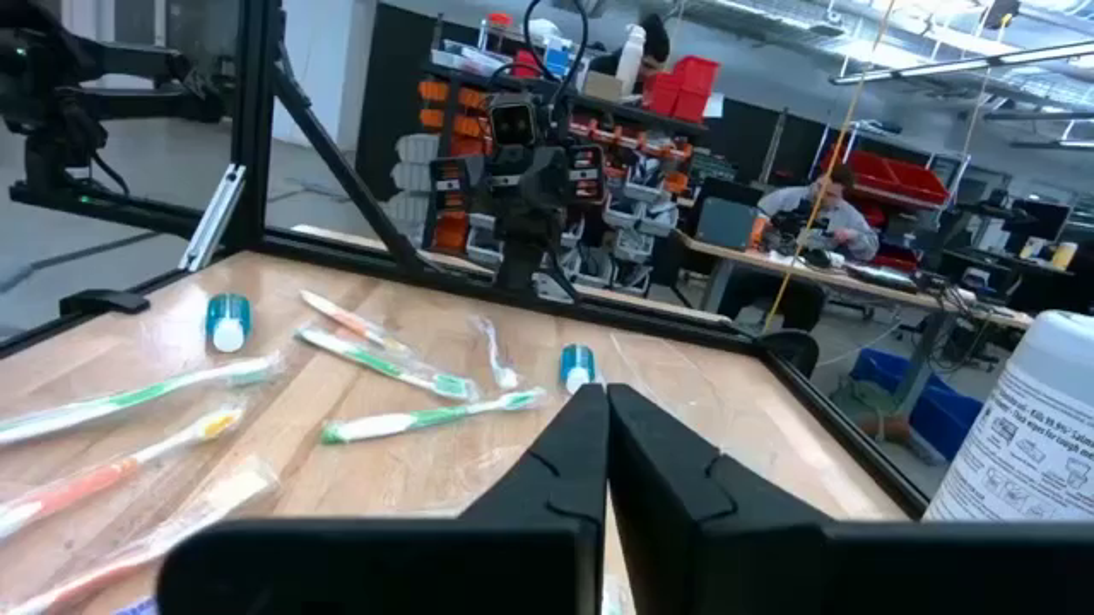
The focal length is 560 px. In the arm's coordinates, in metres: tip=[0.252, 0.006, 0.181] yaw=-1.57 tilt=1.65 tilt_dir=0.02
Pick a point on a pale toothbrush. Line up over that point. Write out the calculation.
Pale toothbrush: at (453, 386)
Spot straight below the gripper: below the image
Gap right in the image ≈ -0.062 m
Gap up in the image ≈ 0.367 m
Image right, in the arm's axes = (cos(yaw), sin(yaw)) = (cos(-1.57), sin(-1.57)) = (0.001, -1.000)
Image up, in the arm's axes = (-sin(yaw), cos(yaw)) = (1.000, 0.001)
Move = gap right * image right + gap up * image up = -0.062 * (0.001, -1.000) + 0.367 * (1.000, 0.001) = (0.367, 0.062) m
New position = tip + move = (0.252, 0.006) + (0.367, 0.062) = (0.619, 0.068) m
Distance to move = sqrt(0.367^2 + 0.062^2) = 0.372 m
Lined up to begin with (within 0.02 m)? 0.372 >= 0.02, so no
